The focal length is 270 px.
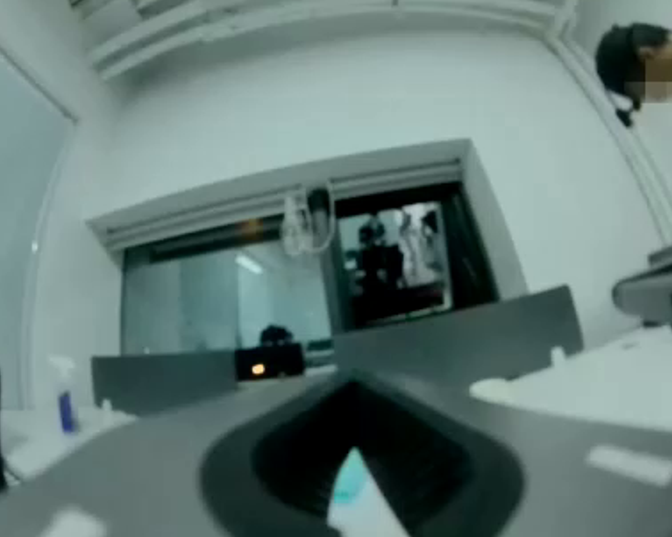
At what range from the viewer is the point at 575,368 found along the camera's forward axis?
58.5 cm

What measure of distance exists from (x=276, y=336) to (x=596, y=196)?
1.929 metres

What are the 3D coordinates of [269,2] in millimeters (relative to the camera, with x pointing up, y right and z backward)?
(1664, -454, -1203)

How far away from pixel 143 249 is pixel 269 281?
947 mm

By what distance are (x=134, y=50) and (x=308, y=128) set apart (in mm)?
1408

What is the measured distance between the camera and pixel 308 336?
5.209 feet

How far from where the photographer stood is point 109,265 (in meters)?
1.424

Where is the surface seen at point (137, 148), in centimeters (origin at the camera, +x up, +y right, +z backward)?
(69.7, -121.4, -132.5)

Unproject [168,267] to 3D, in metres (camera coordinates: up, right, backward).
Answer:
(-0.011, -1.164, -1.704)

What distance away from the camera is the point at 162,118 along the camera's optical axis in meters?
1.370

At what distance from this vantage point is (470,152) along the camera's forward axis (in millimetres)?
1124

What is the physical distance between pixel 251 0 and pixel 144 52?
2.496ft

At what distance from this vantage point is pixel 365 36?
138.5 centimetres

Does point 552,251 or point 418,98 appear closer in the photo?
point 552,251

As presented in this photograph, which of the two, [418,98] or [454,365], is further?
[418,98]

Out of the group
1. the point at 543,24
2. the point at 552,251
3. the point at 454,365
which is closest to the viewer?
the point at 454,365

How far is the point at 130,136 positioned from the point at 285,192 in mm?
1175

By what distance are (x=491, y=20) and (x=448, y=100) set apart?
106.6 centimetres

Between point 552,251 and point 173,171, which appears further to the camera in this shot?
point 173,171

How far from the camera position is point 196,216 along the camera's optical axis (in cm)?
133.7

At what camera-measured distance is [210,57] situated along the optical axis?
1.499 metres

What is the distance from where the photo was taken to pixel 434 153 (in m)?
1.186

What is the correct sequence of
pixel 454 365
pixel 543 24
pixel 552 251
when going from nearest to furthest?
pixel 454 365 < pixel 552 251 < pixel 543 24
